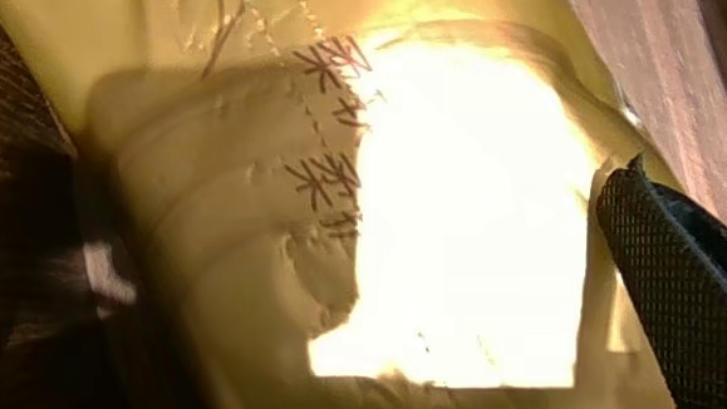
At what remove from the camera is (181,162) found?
0.126 metres

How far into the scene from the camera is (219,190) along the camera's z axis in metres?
0.125

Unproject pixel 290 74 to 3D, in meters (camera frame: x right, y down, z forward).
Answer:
(-0.012, -0.021, 0.128)

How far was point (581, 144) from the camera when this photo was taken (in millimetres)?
128

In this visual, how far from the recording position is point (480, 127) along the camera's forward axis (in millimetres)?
127

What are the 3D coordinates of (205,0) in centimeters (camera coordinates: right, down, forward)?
(-2.6, -3.4, 13.2)

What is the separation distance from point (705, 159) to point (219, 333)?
0.425 feet

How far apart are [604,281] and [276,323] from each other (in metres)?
0.049

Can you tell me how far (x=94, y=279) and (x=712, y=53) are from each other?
0.154m

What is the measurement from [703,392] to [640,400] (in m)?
0.040

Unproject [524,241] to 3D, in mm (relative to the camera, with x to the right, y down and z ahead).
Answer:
(23, 6, 126)

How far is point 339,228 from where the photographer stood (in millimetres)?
124

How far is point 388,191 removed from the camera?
12.5cm

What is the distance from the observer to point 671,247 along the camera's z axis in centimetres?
9.5

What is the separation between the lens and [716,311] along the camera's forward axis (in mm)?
86

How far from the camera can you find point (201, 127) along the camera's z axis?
0.127m
